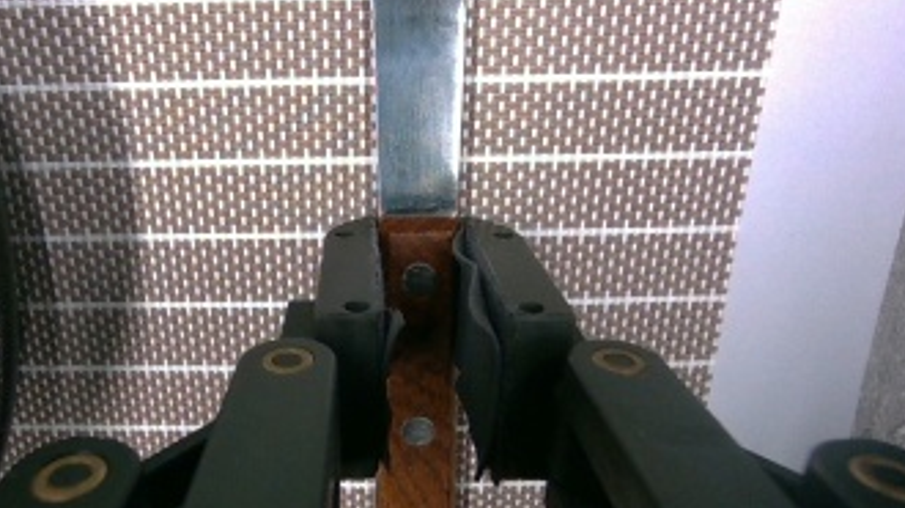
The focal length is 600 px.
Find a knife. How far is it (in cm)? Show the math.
Position in the image: (418, 141)
Opposite edges: (377, 89), (462, 89)
Apparent span = 462 - 377 = 85 px
True span ≈ 1.4 cm
Depth = focal length · true span / apparent span = 600 · 1.4 / 85 = 9.9 cm
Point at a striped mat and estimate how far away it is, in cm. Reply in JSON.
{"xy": [621, 127], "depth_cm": 9.8}
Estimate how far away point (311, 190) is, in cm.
10.2
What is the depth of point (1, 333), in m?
0.09
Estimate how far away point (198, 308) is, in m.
0.11
